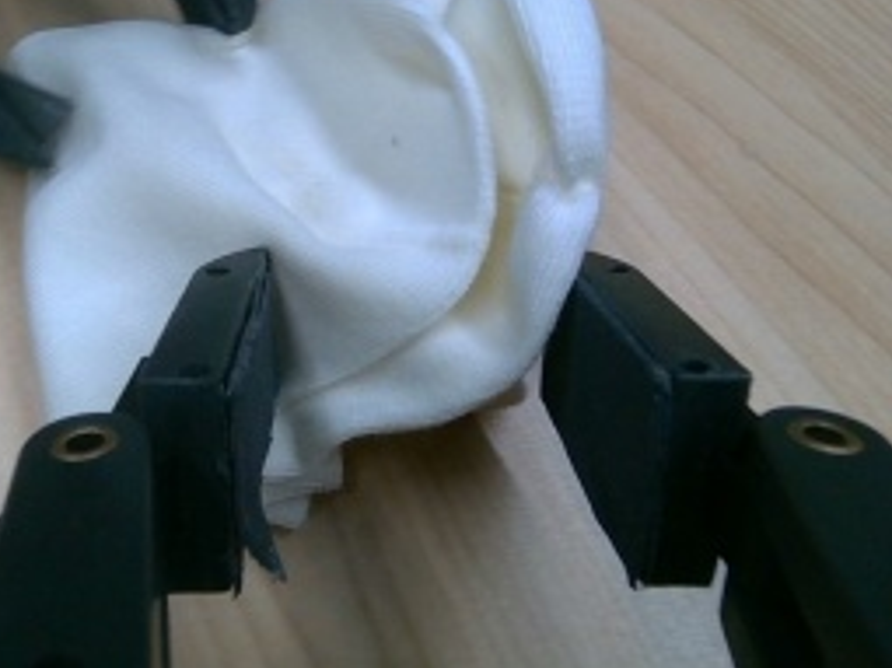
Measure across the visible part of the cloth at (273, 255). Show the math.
Physical size ≈ 7.1 cm
Endpoints: (30, 309), (604, 182)
Apparent size = √((604 − 30)² + (309 − 182)²) = 588 px
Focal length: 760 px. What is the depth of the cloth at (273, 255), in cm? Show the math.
Distance from the camera = focal length × physical size / apparent size = 760 × 7.1 / 588 = 9.2 cm
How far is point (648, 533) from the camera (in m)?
0.07
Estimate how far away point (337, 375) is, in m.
0.09
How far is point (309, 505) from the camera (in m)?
0.11
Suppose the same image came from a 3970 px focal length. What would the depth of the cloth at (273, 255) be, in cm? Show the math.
Distance from the camera = focal length × physical size / apparent size = 3970 × 7.1 / 588 = 47.9 cm
